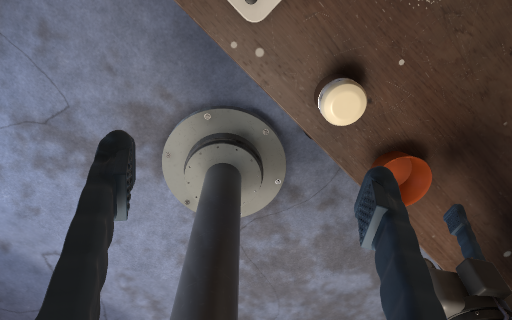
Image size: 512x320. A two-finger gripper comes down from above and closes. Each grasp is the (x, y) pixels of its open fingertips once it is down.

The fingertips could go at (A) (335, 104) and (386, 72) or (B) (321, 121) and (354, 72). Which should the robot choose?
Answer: B

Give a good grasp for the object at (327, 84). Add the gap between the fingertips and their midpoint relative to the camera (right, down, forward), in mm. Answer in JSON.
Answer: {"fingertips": [[317, 120], [361, 75]], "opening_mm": 83, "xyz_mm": [116, -85, 435]}

